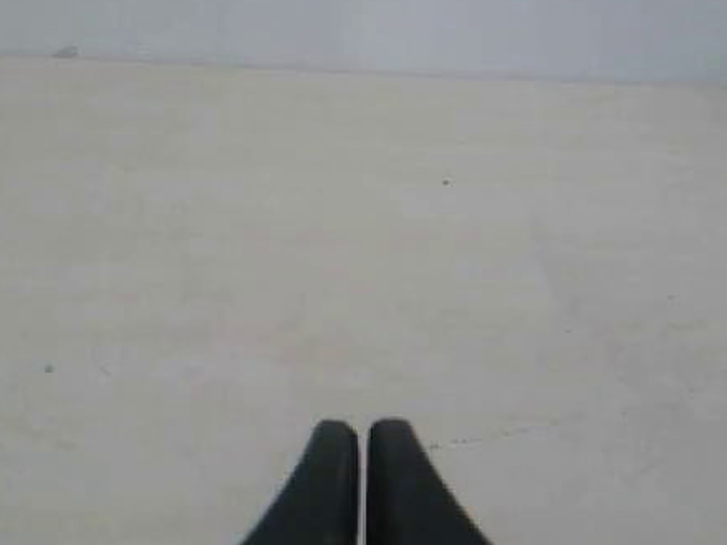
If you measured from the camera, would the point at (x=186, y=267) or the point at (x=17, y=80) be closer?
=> the point at (x=186, y=267)
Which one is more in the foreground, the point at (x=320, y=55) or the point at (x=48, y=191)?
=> the point at (x=48, y=191)
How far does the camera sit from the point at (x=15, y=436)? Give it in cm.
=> 33.6cm
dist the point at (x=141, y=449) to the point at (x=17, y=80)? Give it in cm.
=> 39.5cm
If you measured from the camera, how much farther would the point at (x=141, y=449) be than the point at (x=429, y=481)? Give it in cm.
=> 23.5cm
